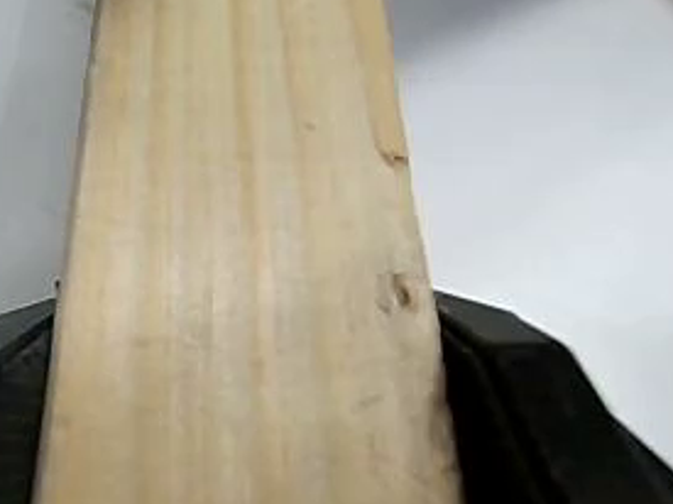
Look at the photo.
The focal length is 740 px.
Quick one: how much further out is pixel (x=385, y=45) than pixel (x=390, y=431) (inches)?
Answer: 1.1 inches.
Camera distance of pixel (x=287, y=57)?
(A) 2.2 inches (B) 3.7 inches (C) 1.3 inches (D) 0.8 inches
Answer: (B) 3.7 inches
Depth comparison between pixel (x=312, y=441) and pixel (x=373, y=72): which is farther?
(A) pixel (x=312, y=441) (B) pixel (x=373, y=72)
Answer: (B) pixel (x=373, y=72)
